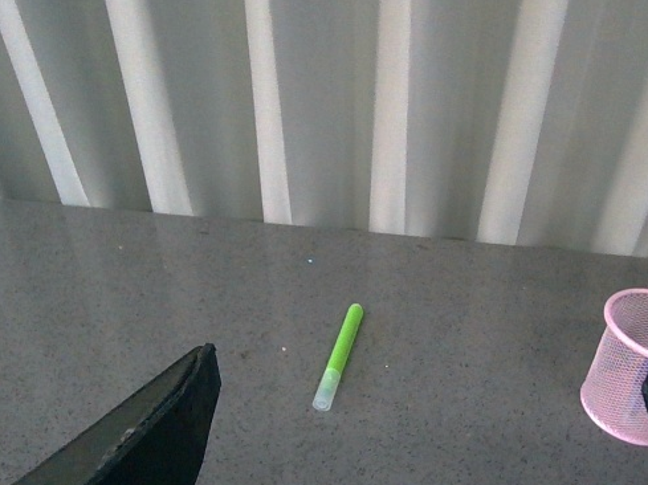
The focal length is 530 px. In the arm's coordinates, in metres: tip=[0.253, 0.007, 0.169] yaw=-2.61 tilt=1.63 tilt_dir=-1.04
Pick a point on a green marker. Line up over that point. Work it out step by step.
Green marker: pixel (339, 355)
Going straight down, the gripper lands: below the image
Offset right in the image ≈ -0.036 m
Offset up in the image ≈ 0.308 m
Image right, in the arm's axes = (cos(yaw), sin(yaw)) = (cos(-2.61), sin(-2.61)) = (-0.862, -0.507)
Image up, in the arm's axes = (-sin(yaw), cos(yaw)) = (0.507, -0.862)
Move = offset right × image right + offset up × image up = -0.036 × (-0.862, -0.507) + 0.308 × (0.507, -0.862) = (0.187, -0.247) m
New position = tip + move = (0.253, 0.007) + (0.187, -0.247) = (0.440, -0.240) m
Length of the move = √(0.187² + (-0.247)²) = 0.310 m
Lined up to begin with (within 0.02 m)? 0.310 ≥ 0.02, so no
